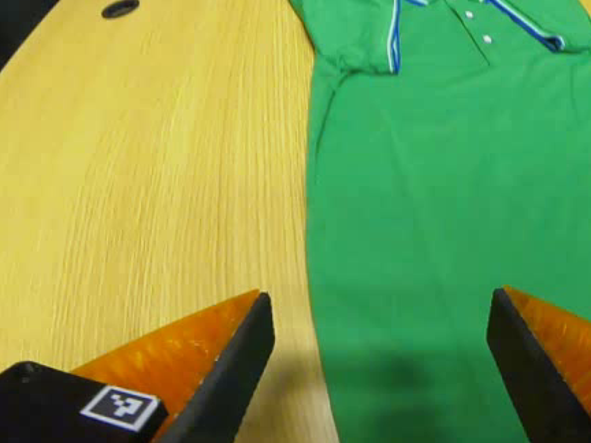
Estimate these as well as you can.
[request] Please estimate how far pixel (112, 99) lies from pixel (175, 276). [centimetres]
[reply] 21cm
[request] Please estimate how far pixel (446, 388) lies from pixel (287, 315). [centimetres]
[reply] 9cm
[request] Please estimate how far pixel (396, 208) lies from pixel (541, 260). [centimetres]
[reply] 9cm
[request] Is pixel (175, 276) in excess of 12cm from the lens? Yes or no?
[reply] yes
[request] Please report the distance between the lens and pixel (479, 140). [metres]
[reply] 0.27m
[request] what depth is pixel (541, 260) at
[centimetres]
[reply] 22cm
